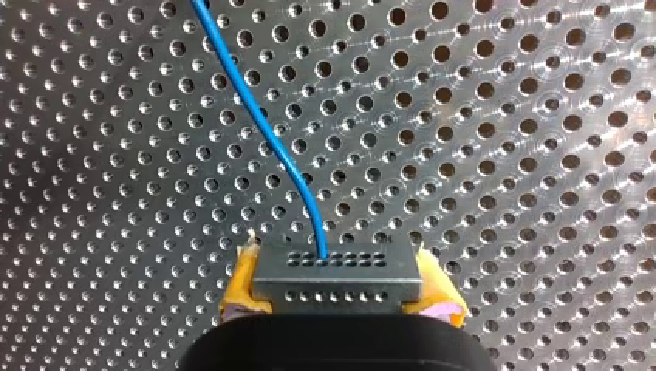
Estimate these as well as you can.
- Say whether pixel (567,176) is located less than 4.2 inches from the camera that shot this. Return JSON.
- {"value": false}
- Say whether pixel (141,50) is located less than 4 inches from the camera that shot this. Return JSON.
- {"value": false}
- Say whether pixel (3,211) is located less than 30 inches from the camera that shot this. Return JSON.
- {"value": true}
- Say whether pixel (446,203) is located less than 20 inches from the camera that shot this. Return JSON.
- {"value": true}
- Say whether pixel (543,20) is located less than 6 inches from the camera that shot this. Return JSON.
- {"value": false}
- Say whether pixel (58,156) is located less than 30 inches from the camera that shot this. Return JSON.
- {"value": true}
